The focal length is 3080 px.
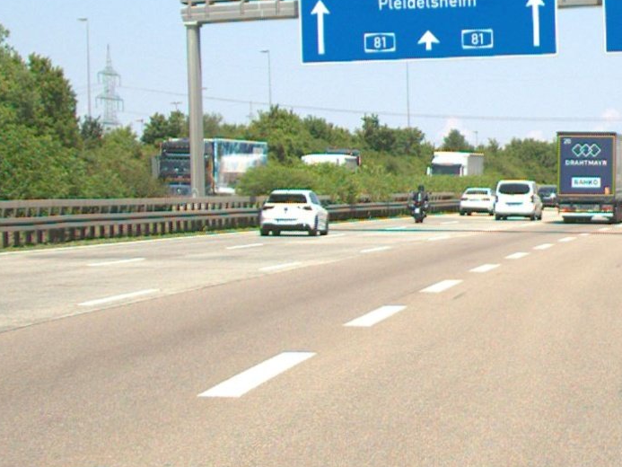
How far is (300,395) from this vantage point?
22.8 m

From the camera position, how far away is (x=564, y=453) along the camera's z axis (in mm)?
17976

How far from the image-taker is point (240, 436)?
19104mm

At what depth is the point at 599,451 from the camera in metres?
18.4

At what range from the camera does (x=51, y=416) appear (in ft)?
67.1

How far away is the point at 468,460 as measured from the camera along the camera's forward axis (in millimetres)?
17725

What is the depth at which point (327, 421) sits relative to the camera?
20149 mm

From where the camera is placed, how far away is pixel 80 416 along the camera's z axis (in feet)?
67.3

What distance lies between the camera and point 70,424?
1973 centimetres
